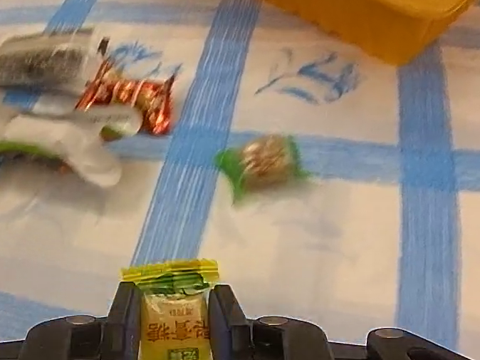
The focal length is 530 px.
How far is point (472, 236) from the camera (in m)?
0.215
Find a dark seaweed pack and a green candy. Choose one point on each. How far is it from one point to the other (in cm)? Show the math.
Dark seaweed pack: at (33, 62), depth ≈ 31.2 cm
Green candy: at (261, 162), depth ≈ 24.4 cm
Difference across the image ≈ 14.0 cm
Depth difference = 31.2 − 24.4 = 6.8 cm
Distance = √(difference across the image² + depth difference²) = √(14.0² + 6.8²) = 15.6 cm
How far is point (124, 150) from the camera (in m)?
0.282
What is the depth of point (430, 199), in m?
0.232
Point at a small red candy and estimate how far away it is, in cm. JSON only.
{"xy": [129, 98], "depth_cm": 28.5}
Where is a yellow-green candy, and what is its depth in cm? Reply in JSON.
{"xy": [172, 333], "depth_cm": 12.6}
